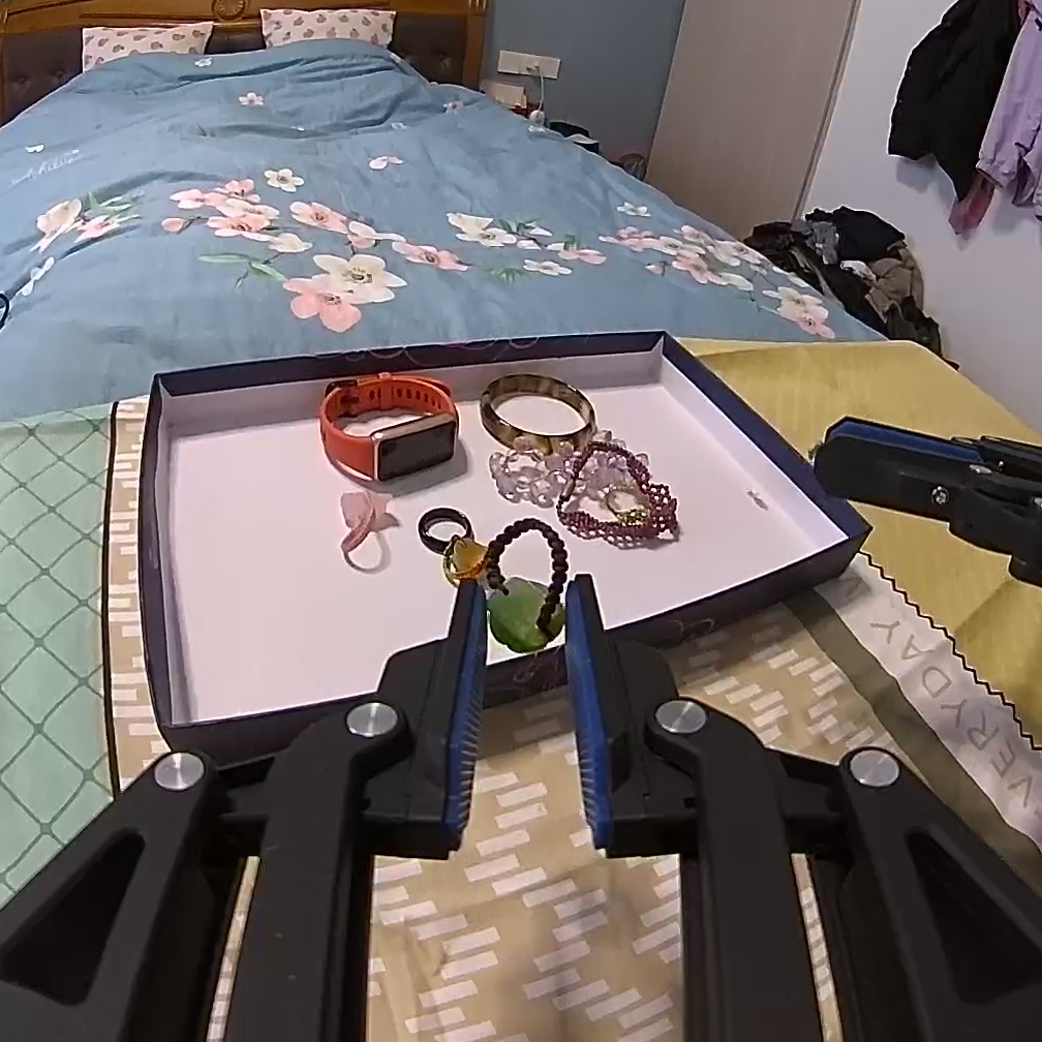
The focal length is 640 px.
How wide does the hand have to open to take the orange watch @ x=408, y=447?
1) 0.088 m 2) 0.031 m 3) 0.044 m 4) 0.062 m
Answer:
4)
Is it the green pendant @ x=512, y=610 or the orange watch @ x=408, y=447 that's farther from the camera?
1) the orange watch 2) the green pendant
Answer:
1)
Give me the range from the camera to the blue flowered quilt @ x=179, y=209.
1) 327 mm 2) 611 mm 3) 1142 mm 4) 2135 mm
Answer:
2)
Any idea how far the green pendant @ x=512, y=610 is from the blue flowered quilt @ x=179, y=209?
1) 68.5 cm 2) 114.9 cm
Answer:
1)
